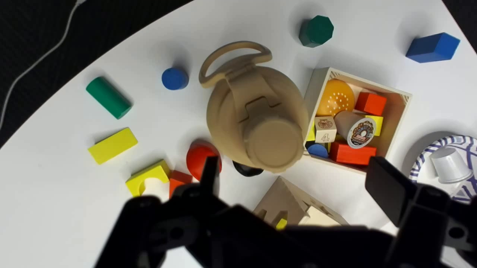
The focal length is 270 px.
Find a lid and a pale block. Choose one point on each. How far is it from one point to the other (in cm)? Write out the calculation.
Lid: at (276, 143), depth: about 18.1 cm
Pale block: at (325, 130), depth: about 41.2 cm
Gap across the image: about 10.6 cm
Depth gap = 41.2 - 18.1 = 23.1 cm
Distance = sqrt(gap across the image^2 + depth gap^2) = sqrt(10.6^2 + 23.1^2) = 25.4 cm
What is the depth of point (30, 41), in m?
1.138
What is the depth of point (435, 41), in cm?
39.1
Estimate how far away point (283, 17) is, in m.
0.420
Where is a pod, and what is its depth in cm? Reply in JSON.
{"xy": [363, 132], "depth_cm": 39.9}
